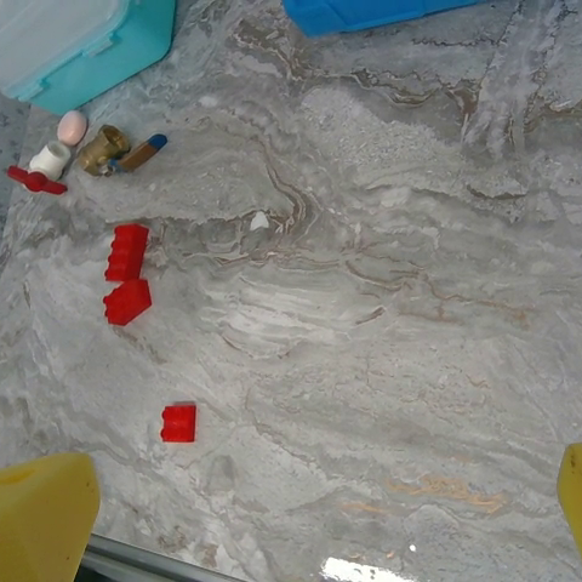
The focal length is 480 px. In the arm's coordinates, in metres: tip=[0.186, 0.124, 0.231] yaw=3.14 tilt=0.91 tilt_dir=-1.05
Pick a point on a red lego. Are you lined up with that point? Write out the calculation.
Red lego: at (129, 300)
Spot straight below the gripper: (538, 448)
Gap right in the image ≈ -0.363 m
Gap up in the image ≈ 0.148 m
Image right, in the arm's axes = (cos(yaw), sin(yaw)) = (cos(3.14), sin(3.14)) = (-1.000, 0.002)
Image up, in the arm's axes = (-sin(yaw), cos(yaw)) = (-0.002, -1.000)
Move = gap right × image right + gap up × image up = -0.363 × (-1.000, 0.002) + 0.148 × (-0.002, -1.000) = (0.363, -0.149) m
New position = tip + move = (0.186, 0.124) + (0.363, -0.149) = (0.549, -0.025) m
Distance to move = √(0.363² + (-0.149)²) = 0.392 m
Lined up (within 0.02 m)? 0.392 ≥ 0.02, so no
